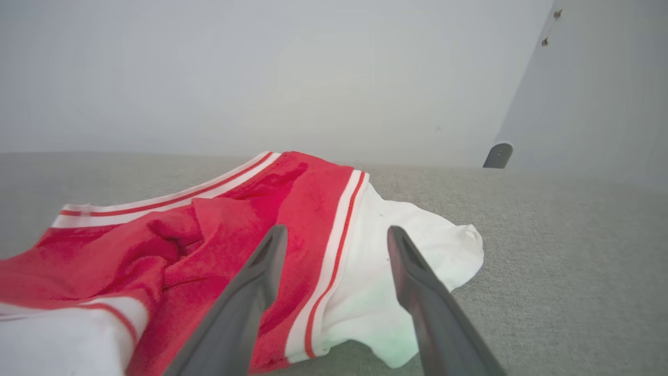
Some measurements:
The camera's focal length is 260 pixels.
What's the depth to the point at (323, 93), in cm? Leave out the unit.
42.5
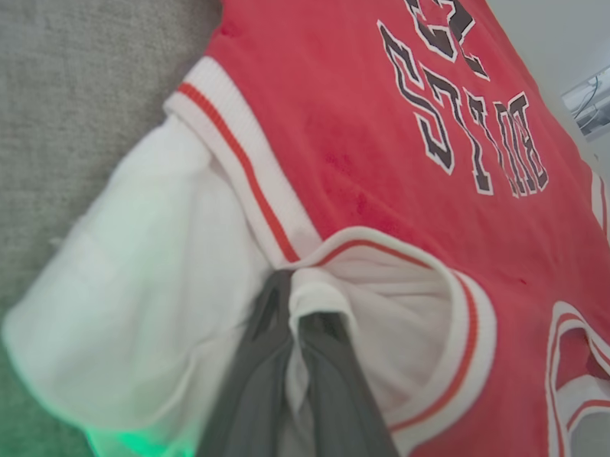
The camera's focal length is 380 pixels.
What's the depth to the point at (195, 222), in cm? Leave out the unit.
7.9
